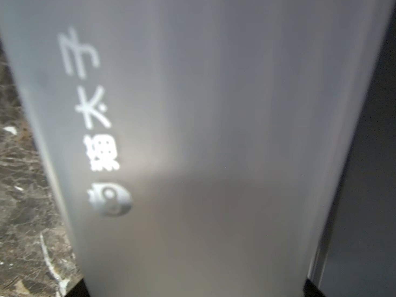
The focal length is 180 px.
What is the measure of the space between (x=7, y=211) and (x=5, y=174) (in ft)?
0.094

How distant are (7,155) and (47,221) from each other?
0.052m

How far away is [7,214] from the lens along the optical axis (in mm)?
133

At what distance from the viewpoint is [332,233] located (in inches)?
4.12

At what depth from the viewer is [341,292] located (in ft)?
0.369

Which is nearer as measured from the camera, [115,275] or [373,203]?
[115,275]

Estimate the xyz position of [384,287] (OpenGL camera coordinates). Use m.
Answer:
(0.113, -0.078, -0.111)

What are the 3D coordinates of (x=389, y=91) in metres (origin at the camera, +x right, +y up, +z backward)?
(0.090, 0.025, -0.090)

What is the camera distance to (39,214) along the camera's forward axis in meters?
0.132

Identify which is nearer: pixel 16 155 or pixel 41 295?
pixel 16 155

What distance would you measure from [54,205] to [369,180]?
0.657 ft

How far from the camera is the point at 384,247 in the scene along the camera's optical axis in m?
0.106

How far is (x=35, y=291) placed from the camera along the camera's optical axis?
14.9cm

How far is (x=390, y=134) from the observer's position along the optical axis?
0.092m

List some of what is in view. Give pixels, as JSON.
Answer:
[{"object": "clear case", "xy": [202, 157]}]

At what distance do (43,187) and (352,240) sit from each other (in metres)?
0.202

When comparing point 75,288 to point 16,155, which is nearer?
point 75,288

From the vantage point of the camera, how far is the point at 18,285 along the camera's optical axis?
0.486ft
